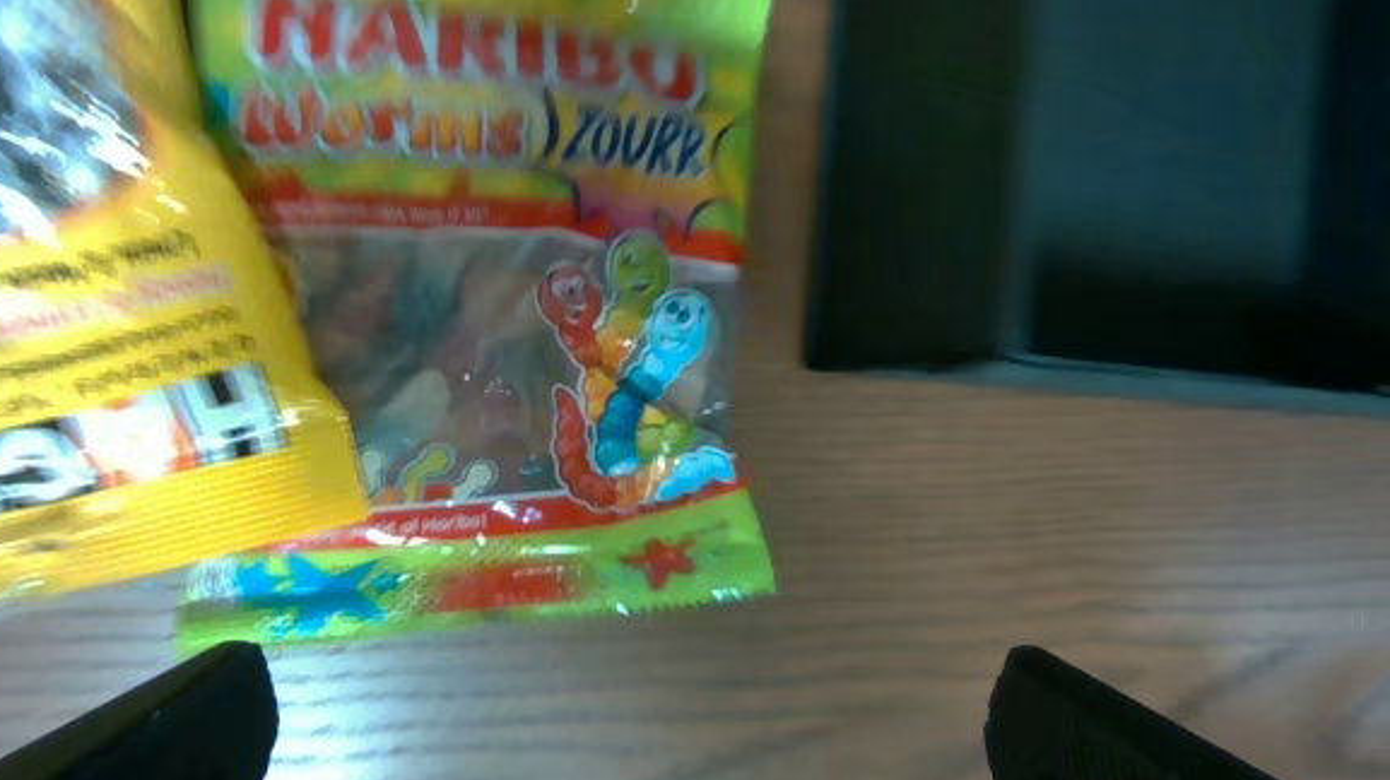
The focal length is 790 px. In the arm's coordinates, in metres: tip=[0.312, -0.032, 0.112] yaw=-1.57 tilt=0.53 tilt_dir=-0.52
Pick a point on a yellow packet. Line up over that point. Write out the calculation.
Yellow packet: at (102, 434)
Going straight down, the gripper lands at: (512, 550)
Gap right in the image ≈ -0.084 m
Gap up in the image ≈ 0.028 m
Image right, in the arm's axes = (cos(yaw), sin(yaw)) = (cos(-1.57), sin(-1.57)) = (0.001, -1.000)
Image up, in the arm's axes = (-sin(yaw), cos(yaw)) = (1.000, 0.001)
Move = gap right × image right + gap up × image up = -0.084 × (0.001, -1.000) + 0.028 × (1.000, 0.001) = (0.028, 0.084) m
Target = tip + move = (0.312, -0.032) + (0.028, 0.084) = (0.340, 0.052) m
Distance to move = √(0.028² + 0.084²) = 0.089 m
Lined up already (within 0.02 m)? 0.089 ≥ 0.02, so no
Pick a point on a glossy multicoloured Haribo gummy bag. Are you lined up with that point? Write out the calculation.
Glossy multicoloured Haribo gummy bag: at (487, 128)
Going straight down, the gripper lands at: (512, 550)
Gap right in the image ≈ -0.006 m
Gap up in the image ≈ 0.100 m
Image right, in the arm's axes = (cos(yaw), sin(yaw)) = (cos(-1.57), sin(-1.57)) = (0.001, -1.000)
Image up, in the arm's axes = (-sin(yaw), cos(yaw)) = (1.000, 0.001)
Move = gap right × image right + gap up × image up = -0.006 × (0.001, -1.000) + 0.100 × (1.000, 0.001) = (0.100, 0.006) m
Target = tip + move = (0.312, -0.032) + (0.100, 0.006) = (0.412, -0.026) m
Distance to move = √(0.100² + 0.006²) = 0.100 m
Lined up (within 0.02 m)? 0.100 ≥ 0.02, so no
